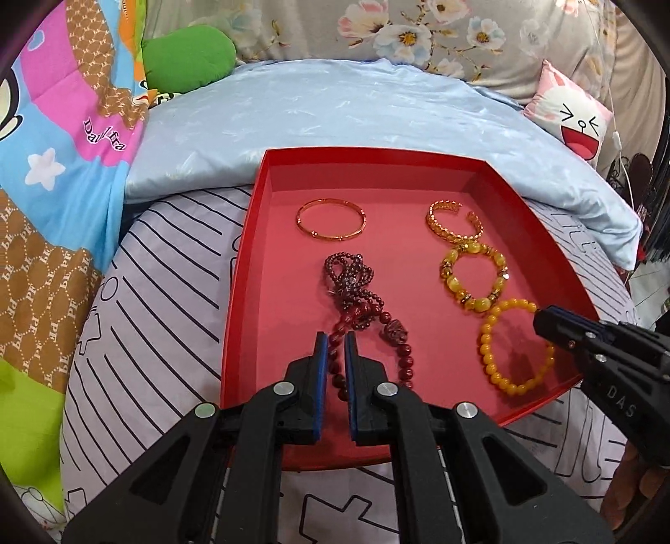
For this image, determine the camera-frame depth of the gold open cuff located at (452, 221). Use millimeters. around 233 millimeters
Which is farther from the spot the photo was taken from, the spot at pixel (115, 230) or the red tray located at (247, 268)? the spot at pixel (115, 230)
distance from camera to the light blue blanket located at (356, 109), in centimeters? around 34.5 centimeters
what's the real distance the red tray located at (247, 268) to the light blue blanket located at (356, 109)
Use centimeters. around 33.2 centimeters
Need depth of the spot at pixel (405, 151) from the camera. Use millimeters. around 227 millimeters
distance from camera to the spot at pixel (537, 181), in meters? around 0.267 meters
